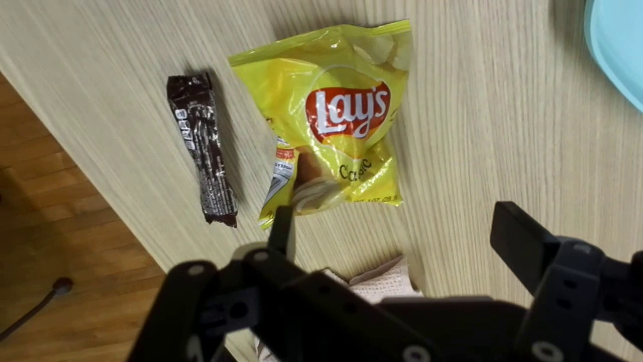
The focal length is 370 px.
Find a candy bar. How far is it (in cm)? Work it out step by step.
Pixel: (203, 150)
Edge pixels: (188, 73), (215, 222)
Size in pixels = sqrt((215 - 188)^2 + (222 - 73)^2) = 151 px
Actual size: about 13.0 cm
Distance = focal length * actual size / size in pixels = 370 * 13.0 / 151 = 31.9 cm
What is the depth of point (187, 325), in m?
0.087
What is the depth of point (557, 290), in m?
0.092
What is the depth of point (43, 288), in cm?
161.2
